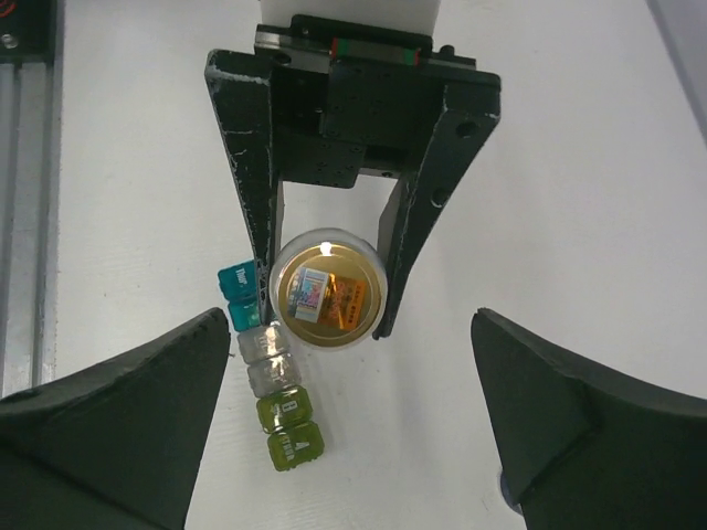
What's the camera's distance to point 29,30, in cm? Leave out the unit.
43.2
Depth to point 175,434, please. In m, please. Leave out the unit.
0.105
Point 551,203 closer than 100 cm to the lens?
Yes
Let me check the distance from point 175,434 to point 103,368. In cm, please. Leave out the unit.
2.5
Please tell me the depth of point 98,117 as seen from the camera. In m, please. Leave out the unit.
0.423
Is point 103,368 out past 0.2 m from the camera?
No
